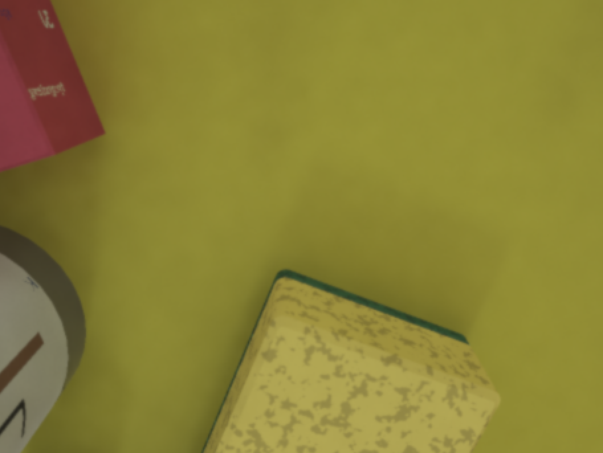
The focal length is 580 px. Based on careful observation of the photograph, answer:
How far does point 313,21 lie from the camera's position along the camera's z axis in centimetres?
15.8

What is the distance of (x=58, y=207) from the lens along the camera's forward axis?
173 mm

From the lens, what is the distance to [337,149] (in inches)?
6.62

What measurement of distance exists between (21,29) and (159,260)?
0.236 ft

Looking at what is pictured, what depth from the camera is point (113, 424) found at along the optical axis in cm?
19.4

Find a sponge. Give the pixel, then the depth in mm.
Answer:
[337,425], 153 mm

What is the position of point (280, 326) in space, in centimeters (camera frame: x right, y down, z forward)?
(-0.5, 2.5, 14.5)

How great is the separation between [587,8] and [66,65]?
0.140 meters

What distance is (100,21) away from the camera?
0.520 ft

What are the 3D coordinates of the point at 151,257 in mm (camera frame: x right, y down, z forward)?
(-45, 9, 177)

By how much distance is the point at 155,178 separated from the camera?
17.0cm

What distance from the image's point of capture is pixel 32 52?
0.448ft

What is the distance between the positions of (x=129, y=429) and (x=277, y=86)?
0.395ft

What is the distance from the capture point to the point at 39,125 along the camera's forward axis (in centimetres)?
13.0
